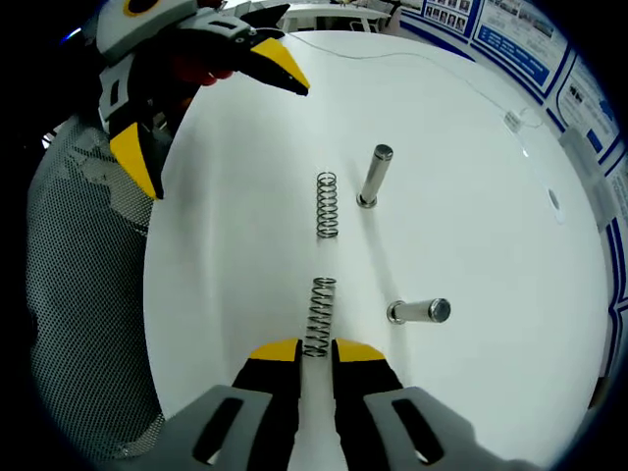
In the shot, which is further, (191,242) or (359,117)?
(359,117)

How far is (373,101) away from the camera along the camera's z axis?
211 mm

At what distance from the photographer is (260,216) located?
0.156m

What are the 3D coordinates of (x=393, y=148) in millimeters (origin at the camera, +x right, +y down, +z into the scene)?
(75, -93, 181)

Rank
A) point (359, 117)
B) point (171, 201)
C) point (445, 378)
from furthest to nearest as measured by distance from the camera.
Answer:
1. point (359, 117)
2. point (171, 201)
3. point (445, 378)

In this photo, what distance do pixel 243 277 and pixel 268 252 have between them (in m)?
0.025

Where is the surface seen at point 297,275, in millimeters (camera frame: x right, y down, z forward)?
(-14, 23, 140)

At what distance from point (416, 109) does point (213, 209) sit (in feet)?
0.881

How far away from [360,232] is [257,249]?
77 millimetres

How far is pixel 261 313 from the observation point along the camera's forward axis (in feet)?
0.431

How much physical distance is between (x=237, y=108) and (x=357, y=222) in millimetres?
213

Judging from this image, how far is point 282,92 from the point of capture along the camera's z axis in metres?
0.220

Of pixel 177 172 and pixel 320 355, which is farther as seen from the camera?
pixel 177 172

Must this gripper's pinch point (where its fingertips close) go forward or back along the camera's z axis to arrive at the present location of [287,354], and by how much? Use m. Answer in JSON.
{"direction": "back", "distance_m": 0.036}

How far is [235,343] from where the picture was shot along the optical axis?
0.124m

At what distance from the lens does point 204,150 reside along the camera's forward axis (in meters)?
0.186

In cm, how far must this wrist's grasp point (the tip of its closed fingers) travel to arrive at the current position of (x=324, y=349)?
0.9

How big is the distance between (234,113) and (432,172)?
0.238m

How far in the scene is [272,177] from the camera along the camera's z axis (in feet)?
0.554

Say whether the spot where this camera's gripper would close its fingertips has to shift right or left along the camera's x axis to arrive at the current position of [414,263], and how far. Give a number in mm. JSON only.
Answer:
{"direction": "right", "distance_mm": 68}

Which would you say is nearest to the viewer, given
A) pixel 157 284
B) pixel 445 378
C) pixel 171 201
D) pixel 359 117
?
pixel 445 378

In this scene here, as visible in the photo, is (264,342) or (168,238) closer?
(264,342)

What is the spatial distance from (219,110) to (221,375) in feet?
0.973

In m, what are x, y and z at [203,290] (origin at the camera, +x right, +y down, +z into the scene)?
(-0.086, 0.037, 0.136)

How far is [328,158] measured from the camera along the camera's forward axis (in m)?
0.175

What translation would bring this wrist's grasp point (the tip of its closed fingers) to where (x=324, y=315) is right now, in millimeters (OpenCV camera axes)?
(0, -14, 5)

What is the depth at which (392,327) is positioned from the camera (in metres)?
0.127
